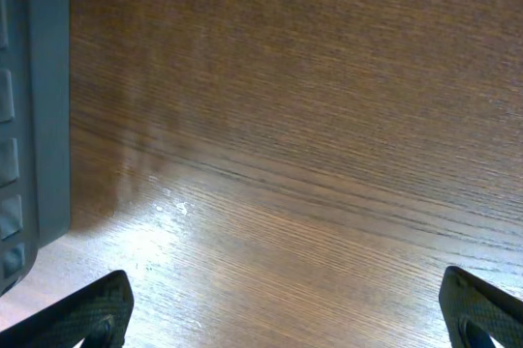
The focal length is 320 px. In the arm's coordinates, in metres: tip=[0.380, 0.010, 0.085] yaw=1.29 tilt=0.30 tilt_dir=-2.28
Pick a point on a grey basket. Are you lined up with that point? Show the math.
Grey basket: at (23, 148)
Where the gripper would land: (330, 183)
Error right in the image: about -0.169 m
Error up in the image: about 0.018 m
Image right, in the arm's axes = (cos(yaw), sin(yaw)) = (cos(1.29), sin(1.29)) = (0.277, 0.961)
Image up, in the arm's axes = (-sin(yaw), cos(yaw)) = (-0.961, 0.277)
Move = error right * image right + error up * image up = -0.169 * (0.277, 0.961) + 0.018 * (-0.961, 0.277) = (-0.064, -0.157) m
New position = tip + move = (0.380, 0.010) + (-0.064, -0.157) = (0.316, -0.147) m
Distance to move = sqrt((-0.064)^2 + (-0.157)^2) = 0.170 m
Lined up (within 0.02 m)? 0.170 >= 0.02, so no
